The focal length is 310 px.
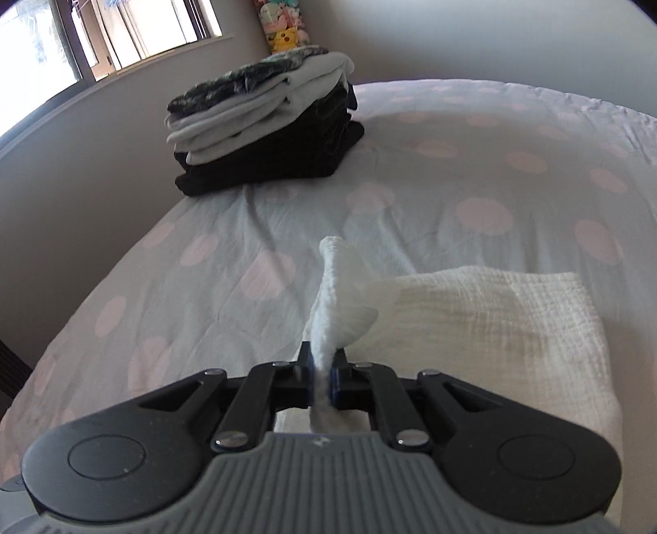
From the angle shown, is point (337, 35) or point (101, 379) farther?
point (337, 35)

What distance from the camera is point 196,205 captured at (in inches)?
22.00

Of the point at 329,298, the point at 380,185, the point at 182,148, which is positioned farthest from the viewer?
the point at 182,148

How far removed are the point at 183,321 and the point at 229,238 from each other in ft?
0.48

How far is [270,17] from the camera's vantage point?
135.4 centimetres

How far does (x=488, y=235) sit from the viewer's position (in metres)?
0.30

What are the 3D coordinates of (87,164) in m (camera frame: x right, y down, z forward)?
(-0.982, -0.463, 0.930)

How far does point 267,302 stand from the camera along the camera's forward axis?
1.048 feet

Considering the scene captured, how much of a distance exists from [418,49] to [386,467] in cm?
197.4

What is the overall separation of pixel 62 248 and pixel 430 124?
1344 millimetres

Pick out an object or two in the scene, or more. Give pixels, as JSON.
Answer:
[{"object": "cloth", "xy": [492, 324]}, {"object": "window", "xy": [102, 37]}]

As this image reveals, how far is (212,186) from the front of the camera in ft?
1.82

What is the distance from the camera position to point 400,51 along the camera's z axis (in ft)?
4.71

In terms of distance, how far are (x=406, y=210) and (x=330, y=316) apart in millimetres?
269

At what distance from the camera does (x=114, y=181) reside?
3.485 ft

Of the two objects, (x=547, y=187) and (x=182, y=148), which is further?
(x=182, y=148)

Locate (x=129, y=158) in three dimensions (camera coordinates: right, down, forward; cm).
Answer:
(-86.5, -52.5, 109.9)

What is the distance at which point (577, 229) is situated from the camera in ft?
0.88
